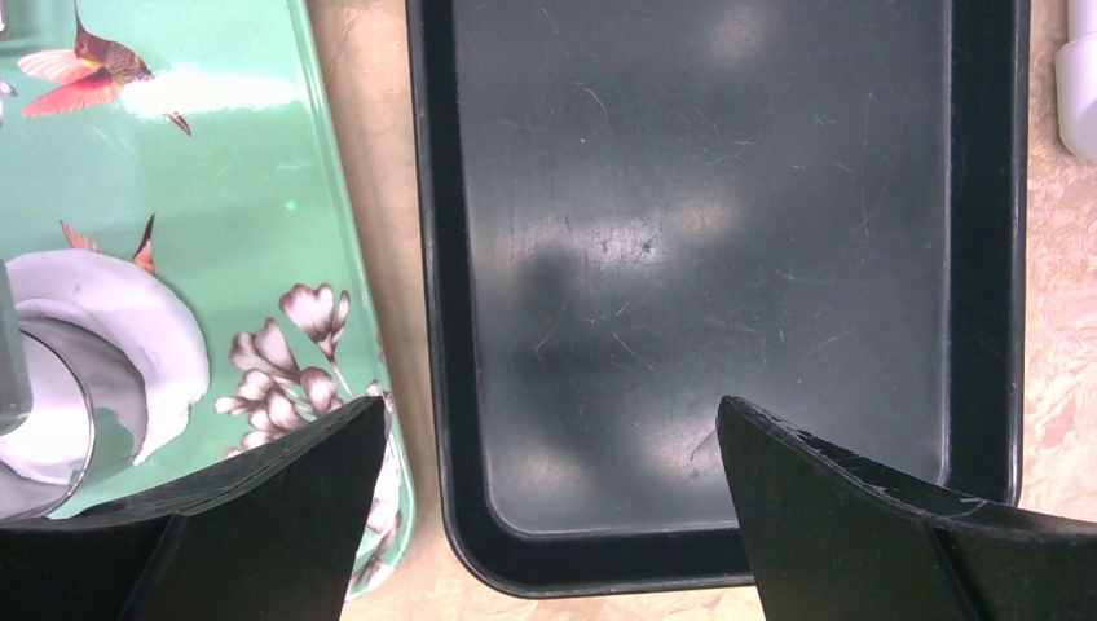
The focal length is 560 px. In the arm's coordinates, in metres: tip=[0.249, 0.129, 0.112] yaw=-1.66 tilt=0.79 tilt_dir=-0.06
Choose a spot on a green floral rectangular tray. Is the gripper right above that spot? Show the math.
Green floral rectangular tray: pixel (180, 242)
Where the gripper would land: (560, 372)
Error right in the picture: about -0.163 m
Error up in the picture: about 0.056 m
Picture right, in the arm's axes = (cos(yaw), sin(yaw)) = (cos(-1.66), sin(-1.66)) = (-0.089, -0.996)
Picture up, in the arm's axes = (-sin(yaw), cos(yaw)) = (0.996, -0.089)
Move = error right * picture right + error up * picture up = -0.163 * (-0.089, -0.996) + 0.056 * (0.996, -0.089) = (0.070, 0.157) m
Goal = tip + move = (0.249, 0.129) + (0.070, 0.157) = (0.319, 0.286) m
Distance to move = sqrt(0.070^2 + 0.157^2) = 0.172 m
Lined up (within 0.02 m)? 0.172 >= 0.02, so no
